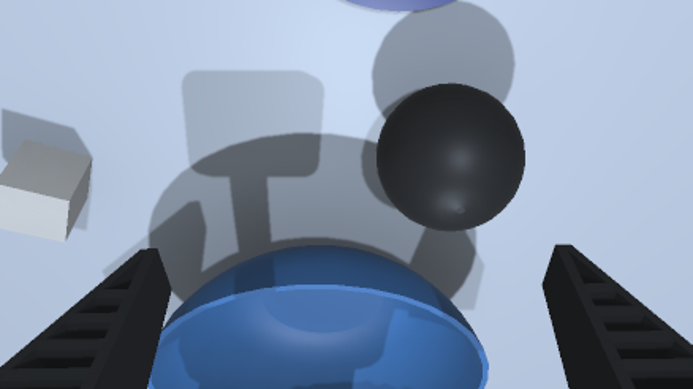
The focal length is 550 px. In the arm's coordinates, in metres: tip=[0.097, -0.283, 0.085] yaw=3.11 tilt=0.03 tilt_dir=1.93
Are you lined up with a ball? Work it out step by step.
Ball: pixel (450, 157)
Spot straight below the gripper: (354, 81)
Error right in the picture: about 0.032 m
Error up in the picture: about 0.002 m
Picture right, in the arm's axes = (cos(yaw), sin(yaw)) = (cos(3.11), sin(3.11)) = (-1.000, 0.032)
Picture up, in the arm's axes = (-sin(yaw), cos(yaw)) = (-0.032, -1.000)
Move = error right * picture right + error up * picture up = 0.032 * (-1.000, 0.032) + 0.002 * (-0.032, -1.000) = (-0.032, -0.001) m
Target = tip + move = (0.097, -0.283) + (-0.032, -0.001) = (0.065, -0.284) m
Length of the move = sqrt((-0.032)^2 + (-0.001)^2) = 0.032 m
Lined up (within 0.02 m)? 0.032 >= 0.02, so no
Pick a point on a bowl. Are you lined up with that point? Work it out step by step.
Bowl: pixel (318, 355)
Spot straight below the gripper: (354, 81)
Error right in the picture: about -0.024 m
Error up in the picture: about -0.193 m
Picture right, in the arm's axes = (cos(yaw), sin(yaw)) = (cos(3.11), sin(3.11)) = (-1.000, 0.032)
Picture up, in the arm's axes = (-sin(yaw), cos(yaw)) = (-0.032, -1.000)
Move = error right * picture right + error up * picture up = -0.024 * (-1.000, 0.032) + (-0.193) * (-0.032, -1.000) = (0.030, 0.192) m
Target = tip + move = (0.097, -0.283) + (0.030, 0.192) = (0.127, -0.091) m
Length of the move = sqrt(0.030^2 + 0.192^2) = 0.194 m
Lined up (within 0.02 m)? 0.194 >= 0.02, so no
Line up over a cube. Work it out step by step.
Cube: pixel (41, 192)
Spot straight below the gripper: (354, 81)
Error right in the picture: about -0.126 m
Error up in the picture: about -0.034 m
Picture right, in the arm's axes = (cos(yaw), sin(yaw)) = (cos(3.11), sin(3.11)) = (-1.000, 0.032)
Picture up, in the arm's axes = (-sin(yaw), cos(yaw)) = (-0.032, -1.000)
Move = error right * picture right + error up * picture up = -0.126 * (-1.000, 0.032) + (-0.034) * (-0.032, -1.000) = (0.127, 0.030) m
Target = tip + move = (0.097, -0.283) + (0.127, 0.030) = (0.224, -0.253) m
Length of the move = sqrt(0.127^2 + 0.030^2) = 0.130 m
Lined up to begin with (within 0.02 m)? 0.130 >= 0.02, so no
